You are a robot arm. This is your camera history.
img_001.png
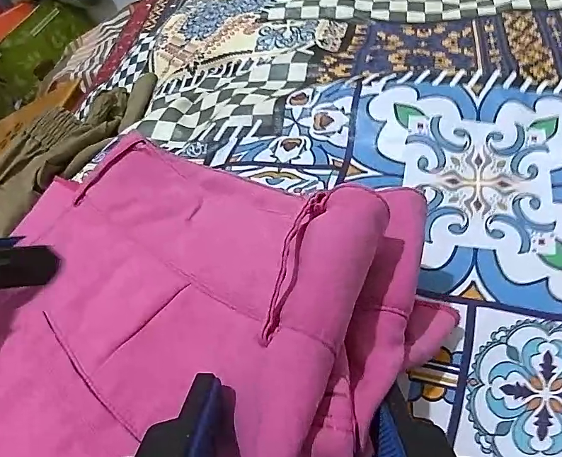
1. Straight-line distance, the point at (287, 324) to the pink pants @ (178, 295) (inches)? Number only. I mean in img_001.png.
1.8
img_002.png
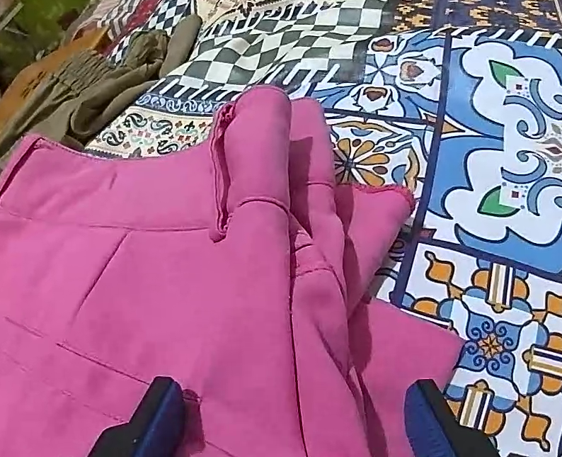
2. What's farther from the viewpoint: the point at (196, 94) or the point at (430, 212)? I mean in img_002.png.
point at (196, 94)
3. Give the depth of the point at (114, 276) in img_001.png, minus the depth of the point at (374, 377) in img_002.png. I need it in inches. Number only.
1.7
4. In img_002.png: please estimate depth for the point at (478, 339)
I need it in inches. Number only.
4.9
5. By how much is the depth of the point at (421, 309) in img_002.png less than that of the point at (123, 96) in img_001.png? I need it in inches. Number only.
11.5
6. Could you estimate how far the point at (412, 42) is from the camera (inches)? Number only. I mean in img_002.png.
8.2
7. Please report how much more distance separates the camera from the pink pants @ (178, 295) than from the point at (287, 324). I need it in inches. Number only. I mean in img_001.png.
1.0
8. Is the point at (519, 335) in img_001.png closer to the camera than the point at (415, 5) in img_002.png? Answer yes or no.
Yes
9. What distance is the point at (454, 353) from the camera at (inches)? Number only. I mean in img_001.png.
5.8
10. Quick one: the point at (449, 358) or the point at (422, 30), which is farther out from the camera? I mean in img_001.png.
point at (422, 30)
